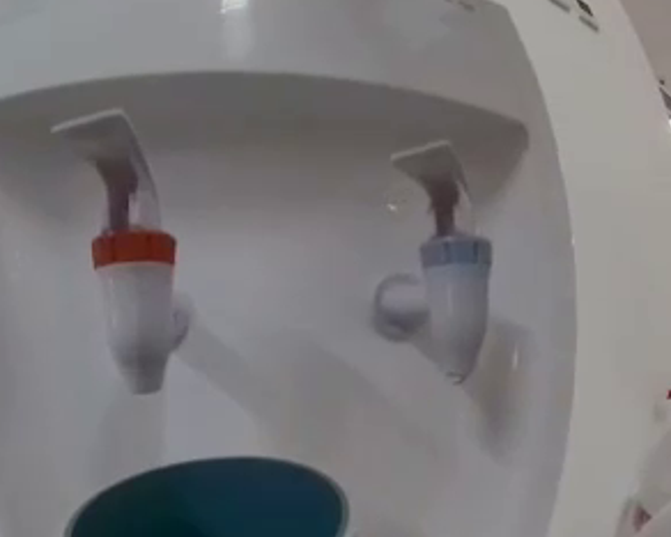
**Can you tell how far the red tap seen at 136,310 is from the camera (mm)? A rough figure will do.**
89 millimetres

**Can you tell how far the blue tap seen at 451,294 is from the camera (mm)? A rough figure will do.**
131 millimetres

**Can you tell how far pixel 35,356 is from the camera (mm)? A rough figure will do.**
107 millimetres

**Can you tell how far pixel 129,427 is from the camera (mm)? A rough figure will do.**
120 millimetres

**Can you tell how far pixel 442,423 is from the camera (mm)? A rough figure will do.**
177 millimetres

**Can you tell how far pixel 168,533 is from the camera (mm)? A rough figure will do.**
74 millimetres

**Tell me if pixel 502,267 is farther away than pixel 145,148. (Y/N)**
Y

